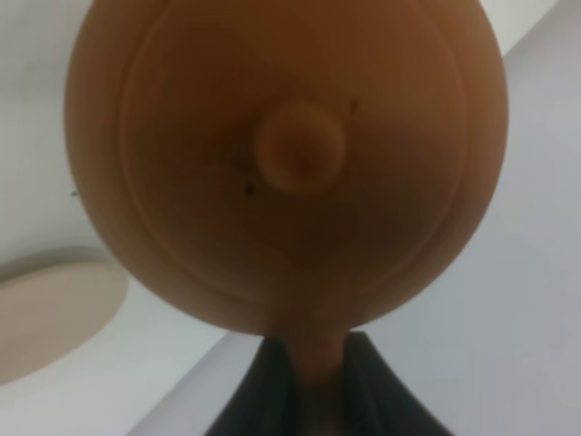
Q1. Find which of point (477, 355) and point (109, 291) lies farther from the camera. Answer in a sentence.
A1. Point (477, 355) is further.

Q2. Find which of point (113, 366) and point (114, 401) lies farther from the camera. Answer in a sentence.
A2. Point (114, 401) is further.

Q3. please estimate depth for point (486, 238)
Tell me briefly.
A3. About 514 mm.

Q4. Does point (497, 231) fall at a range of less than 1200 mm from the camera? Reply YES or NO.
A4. YES

